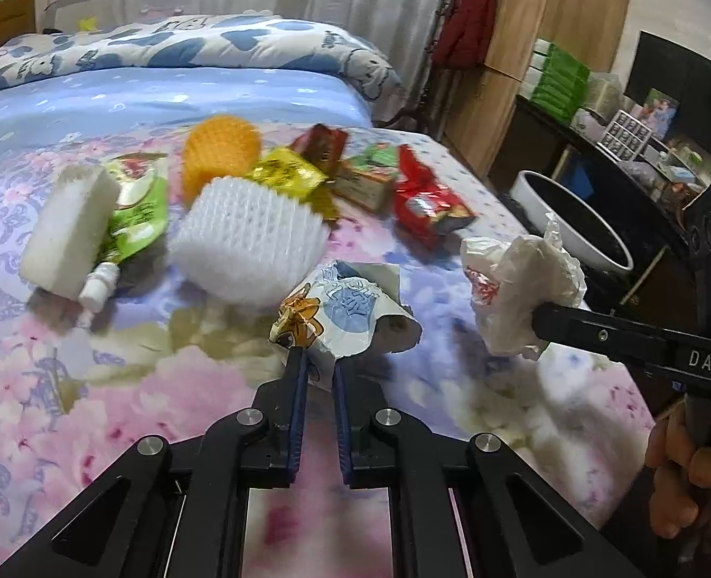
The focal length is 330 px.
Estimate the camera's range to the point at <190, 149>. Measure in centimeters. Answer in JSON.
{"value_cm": 21}
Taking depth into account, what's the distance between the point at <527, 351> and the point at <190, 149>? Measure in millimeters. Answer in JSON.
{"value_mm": 264}
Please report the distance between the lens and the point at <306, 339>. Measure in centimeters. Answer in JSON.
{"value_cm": 12}
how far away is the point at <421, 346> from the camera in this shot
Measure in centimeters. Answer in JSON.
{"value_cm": 19}
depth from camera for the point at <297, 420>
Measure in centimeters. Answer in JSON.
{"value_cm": 8}
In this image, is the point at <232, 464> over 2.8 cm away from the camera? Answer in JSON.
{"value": true}
